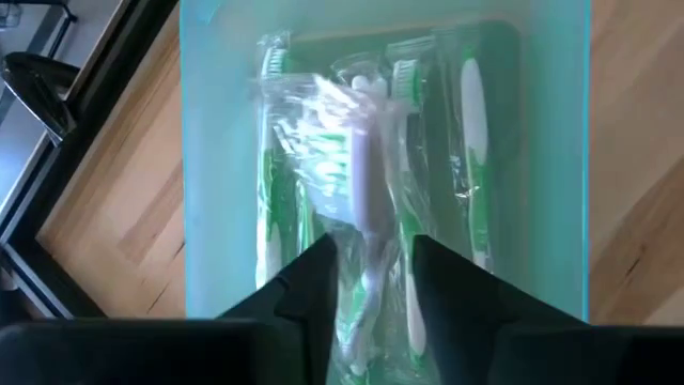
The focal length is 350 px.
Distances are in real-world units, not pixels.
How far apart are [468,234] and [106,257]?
0.271 meters

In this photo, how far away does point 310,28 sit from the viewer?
0.230 meters

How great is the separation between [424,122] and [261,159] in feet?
0.347

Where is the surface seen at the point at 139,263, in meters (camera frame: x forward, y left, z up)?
(0.263, 0.157, -0.053)

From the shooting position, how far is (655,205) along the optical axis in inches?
7.27

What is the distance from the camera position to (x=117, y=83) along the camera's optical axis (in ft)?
0.859

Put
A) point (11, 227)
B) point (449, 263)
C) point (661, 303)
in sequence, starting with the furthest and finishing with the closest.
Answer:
point (11, 227) > point (661, 303) > point (449, 263)

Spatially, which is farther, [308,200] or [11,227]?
[11,227]

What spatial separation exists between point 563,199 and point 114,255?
31.6 cm

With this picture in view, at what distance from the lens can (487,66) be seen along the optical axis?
0.670ft

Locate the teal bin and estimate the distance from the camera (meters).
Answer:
[556,160], 0.196 meters

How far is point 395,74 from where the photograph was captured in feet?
0.695

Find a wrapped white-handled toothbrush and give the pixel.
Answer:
[358,182]

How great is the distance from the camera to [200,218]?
0.654 feet

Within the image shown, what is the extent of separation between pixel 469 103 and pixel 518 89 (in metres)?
0.028

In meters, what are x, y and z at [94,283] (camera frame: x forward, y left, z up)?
(0.273, 0.199, -0.071)

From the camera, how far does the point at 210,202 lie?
0.668ft

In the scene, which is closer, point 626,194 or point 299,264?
point 299,264

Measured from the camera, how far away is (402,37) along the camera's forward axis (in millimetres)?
216
